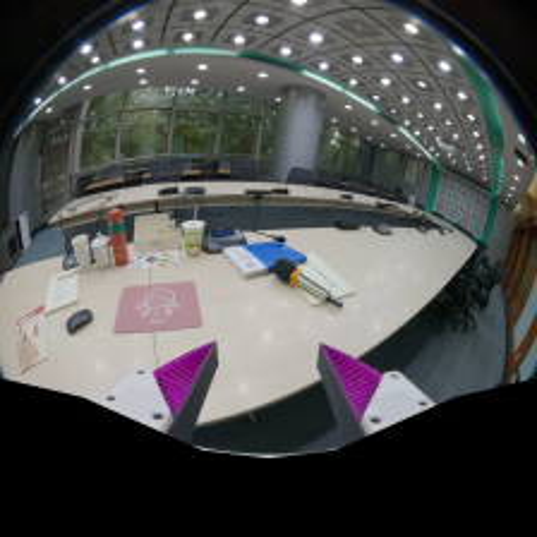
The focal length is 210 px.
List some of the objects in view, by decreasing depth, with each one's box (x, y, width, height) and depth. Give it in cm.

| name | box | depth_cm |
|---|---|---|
| black office chair | [312, 170, 26, 19] | 427.6 |
| black office chair | [285, 168, 29, 17] | 375.0 |
| black office chair | [230, 158, 29, 24] | 336.6 |
| black office chair | [105, 165, 20, 15] | 311.5 |
| black office chair | [201, 161, 20, 19] | 294.0 |
| blue folder | [242, 242, 65, 29] | 87.5 |
| white book | [223, 247, 45, 31] | 76.8 |
| white paper cup | [182, 221, 24, 36] | 75.0 |
| black microphone | [273, 259, 70, 48] | 70.7 |
| red bottle | [108, 209, 21, 57] | 60.5 |
| white bottle | [91, 233, 19, 35] | 59.5 |
| pink mouse pad | [115, 283, 86, 50] | 55.3 |

